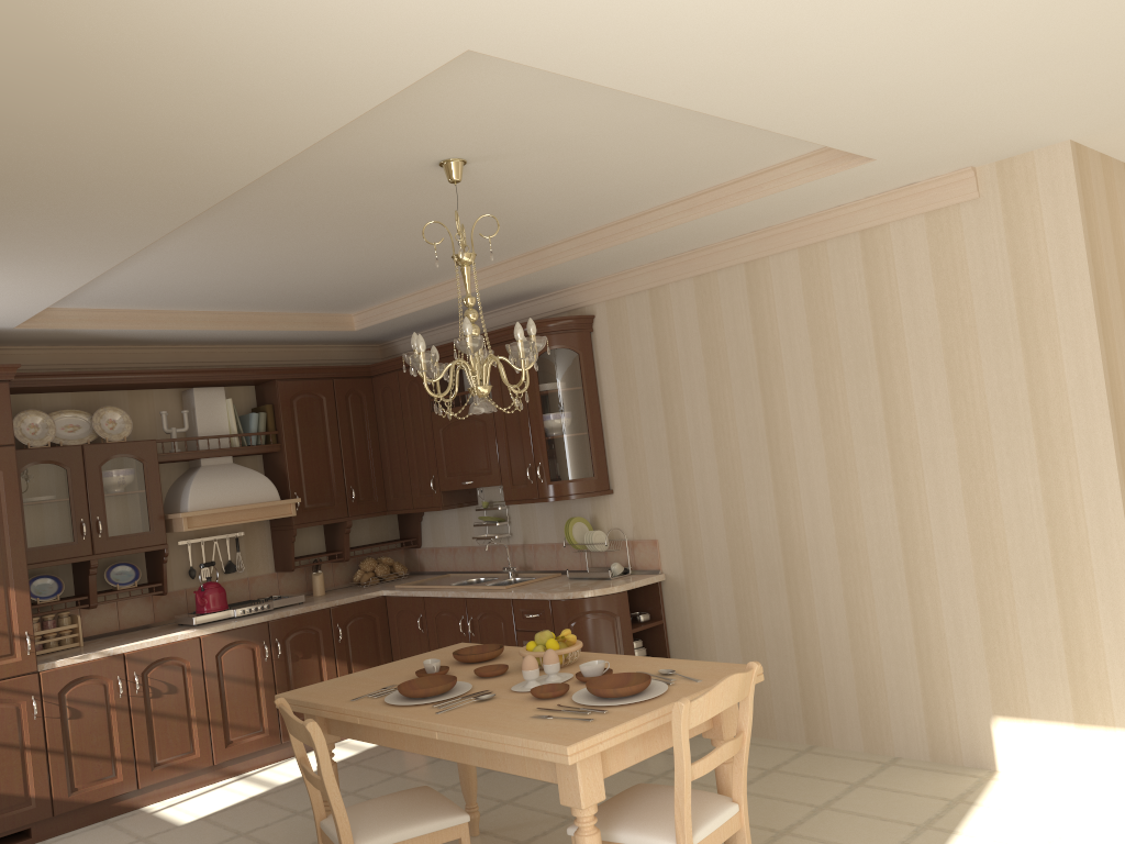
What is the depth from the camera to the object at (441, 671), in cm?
361.7
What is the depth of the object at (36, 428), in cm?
523.0
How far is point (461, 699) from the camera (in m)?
3.201
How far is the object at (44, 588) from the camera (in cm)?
523.1
